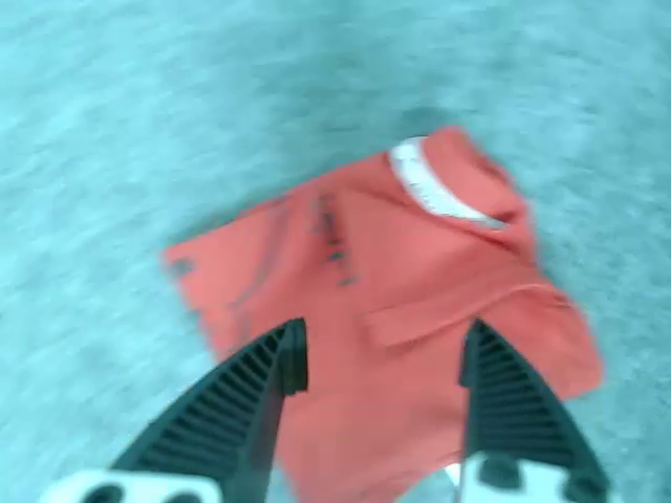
* **more remote of the surface at [201, 482] and the red shirt at [398, 314]:** the red shirt at [398, 314]
* **viewer distance to the surface at [399, 176]:** 0.220 m
* **line length the surface at [391, 252] to the red shirt at [398, 314]:** 0.030 m
* **the surface at [132, 241] depth (from camera):** 0.235 m
* **the surface at [391, 252] distance from viewpoint:** 0.220 m
* **camera depth of the surface at [194, 162]:** 0.234 m
